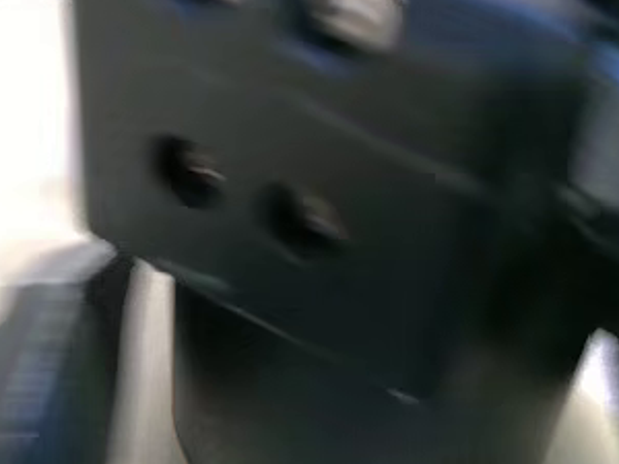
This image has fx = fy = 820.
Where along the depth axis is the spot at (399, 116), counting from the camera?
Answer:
57 mm
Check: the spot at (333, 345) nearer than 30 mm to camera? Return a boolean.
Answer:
False
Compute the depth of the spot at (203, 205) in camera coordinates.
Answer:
67 mm
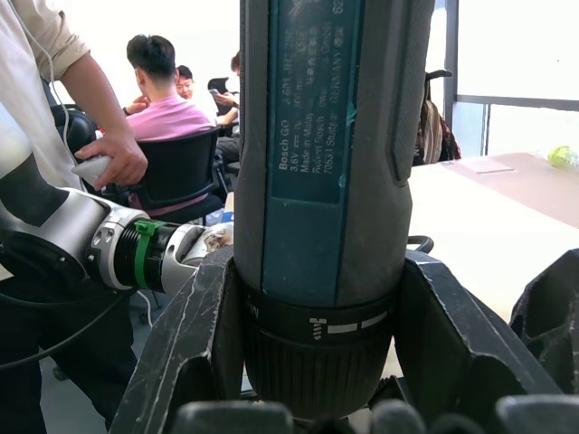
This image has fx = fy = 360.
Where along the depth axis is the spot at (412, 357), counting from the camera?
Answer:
76 mm
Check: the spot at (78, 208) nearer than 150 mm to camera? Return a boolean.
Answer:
False
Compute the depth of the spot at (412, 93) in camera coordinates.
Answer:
62 mm
